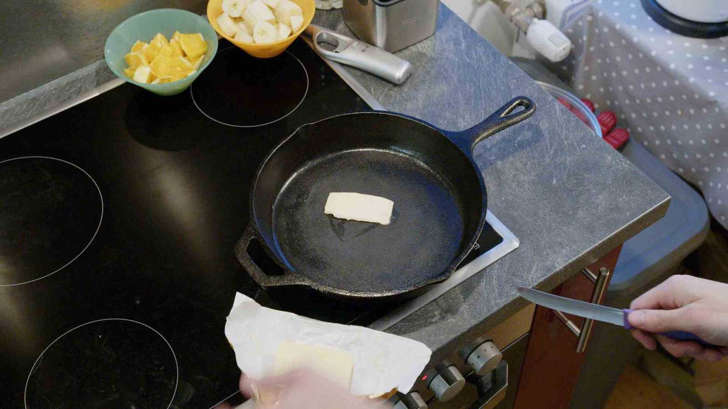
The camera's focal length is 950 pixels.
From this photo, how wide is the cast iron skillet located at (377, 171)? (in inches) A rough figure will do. about 9 in
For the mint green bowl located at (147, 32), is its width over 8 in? no
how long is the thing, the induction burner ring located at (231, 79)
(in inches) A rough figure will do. about 6 in
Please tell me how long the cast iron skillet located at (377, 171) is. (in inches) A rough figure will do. about 15 in
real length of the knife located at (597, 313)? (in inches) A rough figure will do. about 9 in
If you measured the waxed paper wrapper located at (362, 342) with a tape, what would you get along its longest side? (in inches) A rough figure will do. about 9 in
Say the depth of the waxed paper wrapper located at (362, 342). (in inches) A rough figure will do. about 40 in
